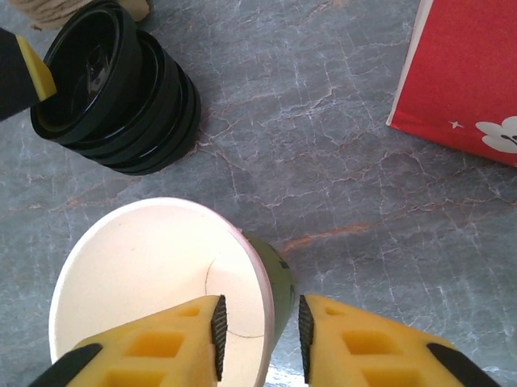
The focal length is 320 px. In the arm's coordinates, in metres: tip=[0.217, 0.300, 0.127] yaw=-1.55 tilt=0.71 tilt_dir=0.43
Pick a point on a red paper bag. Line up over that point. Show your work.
Red paper bag: at (456, 93)
Where the gripper would land: (266, 307)
Offset right in the picture ≈ 0.069 m
Offset up in the picture ≈ 0.082 m
Picture right, in the arm's axes = (cos(yaw), sin(yaw)) = (cos(-1.55), sin(-1.55)) = (0.021, -1.000)
Picture up, in the arm's axes = (-sin(yaw), cos(yaw)) = (1.000, 0.021)
Move = offset right × picture right + offset up × picture up = 0.069 × (0.021, -1.000) + 0.082 × (1.000, 0.021) = (0.083, -0.067) m
Target = tip + move = (0.217, 0.300) + (0.083, -0.067) = (0.300, 0.233) m
Length of the move = √(0.083² + (-0.067)²) = 0.107 m
Lined up before moving (within 0.02 m)? 0.107 ≥ 0.02, so no
